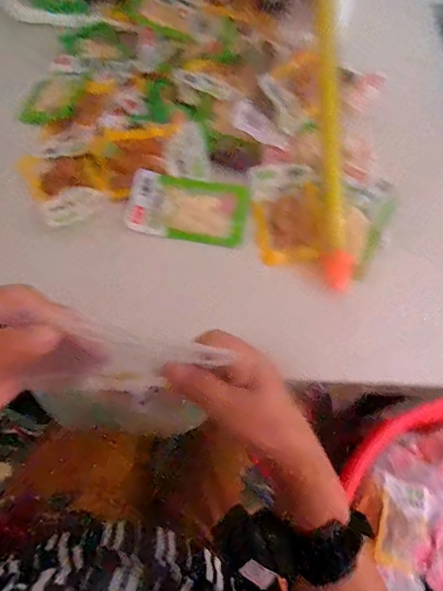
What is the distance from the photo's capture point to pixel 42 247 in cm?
49.2

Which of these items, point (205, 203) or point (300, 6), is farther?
point (300, 6)

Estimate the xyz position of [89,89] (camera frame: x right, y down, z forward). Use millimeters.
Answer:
(-189, -297, 604)

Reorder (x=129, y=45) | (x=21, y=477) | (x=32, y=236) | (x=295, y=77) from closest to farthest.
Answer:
(x=21, y=477)
(x=32, y=236)
(x=295, y=77)
(x=129, y=45)

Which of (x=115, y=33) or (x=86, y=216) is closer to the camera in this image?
(x=86, y=216)

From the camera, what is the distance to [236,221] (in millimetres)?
498

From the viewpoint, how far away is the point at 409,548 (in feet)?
2.15

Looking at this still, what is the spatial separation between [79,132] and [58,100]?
8.3 centimetres

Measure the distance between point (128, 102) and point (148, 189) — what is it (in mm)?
138

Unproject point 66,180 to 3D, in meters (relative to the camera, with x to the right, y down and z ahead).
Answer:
(-0.192, -0.142, 0.516)

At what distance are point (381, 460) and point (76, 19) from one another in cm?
91.4

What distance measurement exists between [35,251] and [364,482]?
660 mm

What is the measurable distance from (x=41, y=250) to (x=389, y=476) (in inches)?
26.96

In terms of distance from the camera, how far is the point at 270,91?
0.54m

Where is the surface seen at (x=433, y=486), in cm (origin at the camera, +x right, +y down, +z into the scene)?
(39.1, 35.1, 70.9)

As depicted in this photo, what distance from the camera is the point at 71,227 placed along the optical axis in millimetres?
494

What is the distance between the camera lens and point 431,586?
25.10 inches

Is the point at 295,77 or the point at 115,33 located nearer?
the point at 295,77

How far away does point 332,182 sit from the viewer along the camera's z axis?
0.49 m

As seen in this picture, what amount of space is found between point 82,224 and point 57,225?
0.03 m

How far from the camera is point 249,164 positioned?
0.52 m

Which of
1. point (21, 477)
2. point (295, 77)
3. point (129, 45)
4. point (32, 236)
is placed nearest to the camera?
point (21, 477)

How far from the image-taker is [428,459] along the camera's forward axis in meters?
0.73
